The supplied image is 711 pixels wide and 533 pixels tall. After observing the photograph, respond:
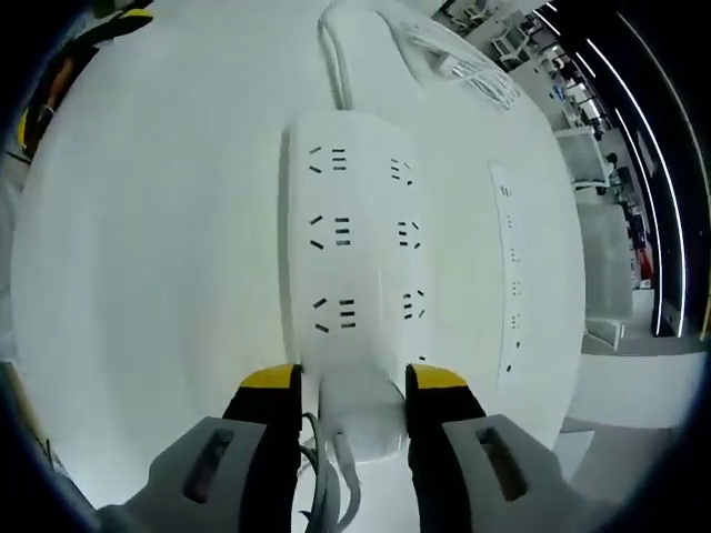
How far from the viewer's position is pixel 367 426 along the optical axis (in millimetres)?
78

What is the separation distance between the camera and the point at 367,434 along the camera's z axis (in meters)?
0.077

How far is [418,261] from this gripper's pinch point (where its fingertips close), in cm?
7.0

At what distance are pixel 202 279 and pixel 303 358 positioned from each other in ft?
0.250

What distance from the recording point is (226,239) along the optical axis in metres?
0.128

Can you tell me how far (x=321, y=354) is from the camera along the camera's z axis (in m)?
0.120

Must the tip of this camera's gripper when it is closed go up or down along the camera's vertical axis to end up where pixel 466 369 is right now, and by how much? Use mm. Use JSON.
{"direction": "down", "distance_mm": 47}

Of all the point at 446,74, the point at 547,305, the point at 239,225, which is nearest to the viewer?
the point at 239,225

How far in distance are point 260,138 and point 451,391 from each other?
185mm

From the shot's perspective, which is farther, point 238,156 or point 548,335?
point 548,335

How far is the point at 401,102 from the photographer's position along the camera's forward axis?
19.2 centimetres

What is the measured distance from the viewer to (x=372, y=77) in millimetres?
182

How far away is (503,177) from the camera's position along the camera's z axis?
0.255 m

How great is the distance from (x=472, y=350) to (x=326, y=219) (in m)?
0.189

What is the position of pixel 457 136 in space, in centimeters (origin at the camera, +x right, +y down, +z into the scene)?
(11.8, -14.8, 22.0)

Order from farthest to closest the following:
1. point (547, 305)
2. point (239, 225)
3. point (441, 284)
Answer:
point (547, 305) > point (441, 284) > point (239, 225)

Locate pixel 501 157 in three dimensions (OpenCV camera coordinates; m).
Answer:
(0.211, -0.155, 0.261)

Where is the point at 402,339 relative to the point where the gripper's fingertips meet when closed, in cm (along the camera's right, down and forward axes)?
(1.9, -1.1, 0.8)

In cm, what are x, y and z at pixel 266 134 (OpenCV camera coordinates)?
(-6.2, -9.3, 14.0)

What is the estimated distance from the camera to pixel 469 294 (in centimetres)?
20.3

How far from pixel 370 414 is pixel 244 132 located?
18.4 centimetres

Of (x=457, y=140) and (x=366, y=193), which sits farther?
(x=457, y=140)

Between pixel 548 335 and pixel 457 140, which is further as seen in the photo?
pixel 548 335

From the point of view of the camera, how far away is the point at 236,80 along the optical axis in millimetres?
131

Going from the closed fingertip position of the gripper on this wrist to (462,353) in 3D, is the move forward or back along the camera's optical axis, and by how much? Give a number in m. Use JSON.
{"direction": "forward", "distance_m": 0.068}

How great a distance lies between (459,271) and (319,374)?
15.1 cm

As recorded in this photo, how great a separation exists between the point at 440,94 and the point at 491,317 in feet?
0.889
